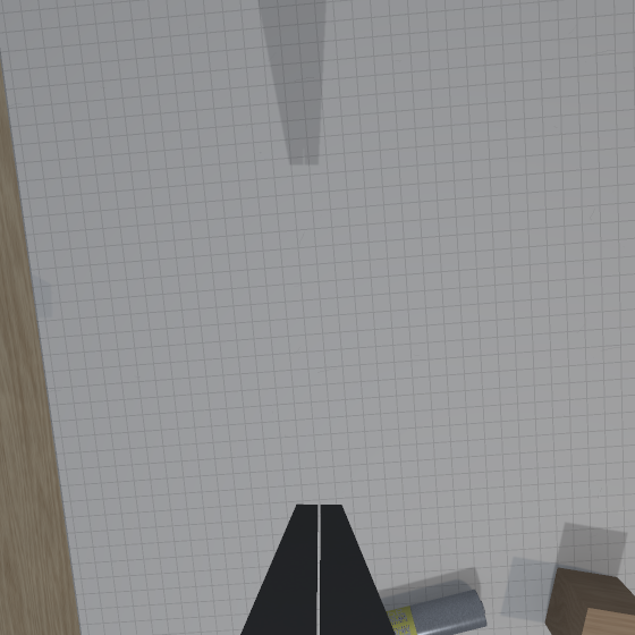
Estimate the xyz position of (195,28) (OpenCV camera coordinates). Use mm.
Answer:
(-62, -147, 263)

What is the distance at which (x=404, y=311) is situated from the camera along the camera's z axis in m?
0.276

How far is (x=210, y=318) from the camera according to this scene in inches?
10.95

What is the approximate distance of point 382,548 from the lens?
0.291 m

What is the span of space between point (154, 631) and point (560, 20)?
0.396 meters

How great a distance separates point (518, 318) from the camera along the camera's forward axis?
0.276m

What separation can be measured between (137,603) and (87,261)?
19.7cm

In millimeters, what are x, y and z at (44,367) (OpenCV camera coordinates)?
(-149, 28, 283)

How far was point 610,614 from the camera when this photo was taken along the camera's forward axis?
25.6 cm

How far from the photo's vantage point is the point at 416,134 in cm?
26.6

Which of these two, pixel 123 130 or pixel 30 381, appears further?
pixel 30 381

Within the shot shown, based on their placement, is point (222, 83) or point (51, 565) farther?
point (51, 565)

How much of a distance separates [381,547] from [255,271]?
169mm

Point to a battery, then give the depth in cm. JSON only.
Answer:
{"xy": [440, 616], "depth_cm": 27.7}

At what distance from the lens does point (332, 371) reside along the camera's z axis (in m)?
0.280

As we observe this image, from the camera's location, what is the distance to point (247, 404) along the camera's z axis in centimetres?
28.3

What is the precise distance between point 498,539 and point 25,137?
1.099ft

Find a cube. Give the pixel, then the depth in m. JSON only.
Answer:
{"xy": [590, 604], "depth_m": 0.259}
